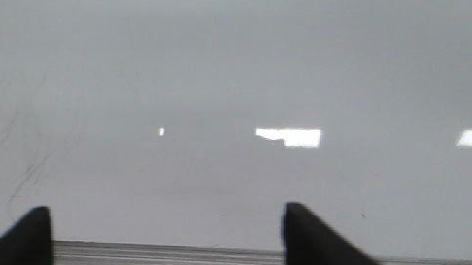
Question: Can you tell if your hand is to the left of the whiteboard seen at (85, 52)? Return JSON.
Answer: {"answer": false}

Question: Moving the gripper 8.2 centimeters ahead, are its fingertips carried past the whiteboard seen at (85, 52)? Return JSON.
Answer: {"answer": false}

